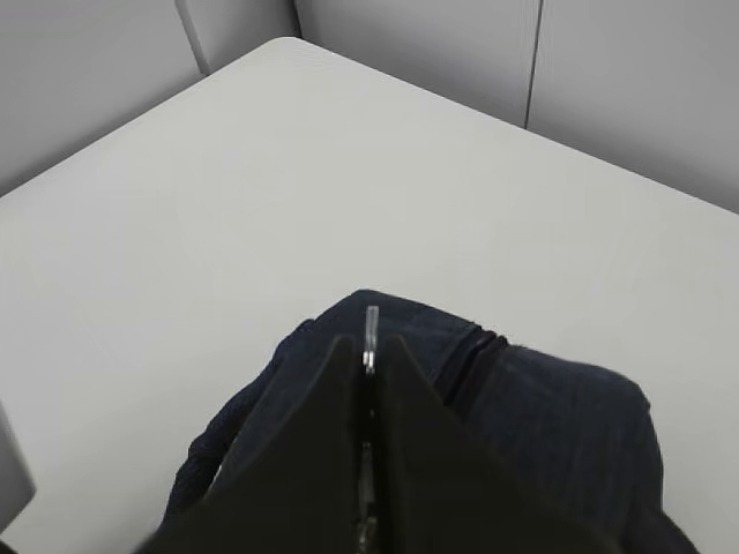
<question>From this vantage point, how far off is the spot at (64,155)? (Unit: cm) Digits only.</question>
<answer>59.0</answer>
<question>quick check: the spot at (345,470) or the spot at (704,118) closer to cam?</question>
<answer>spot at (345,470)</answer>
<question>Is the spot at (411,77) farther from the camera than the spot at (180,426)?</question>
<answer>Yes.</answer>
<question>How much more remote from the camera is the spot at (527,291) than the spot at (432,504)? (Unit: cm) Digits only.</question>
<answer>36.0</answer>
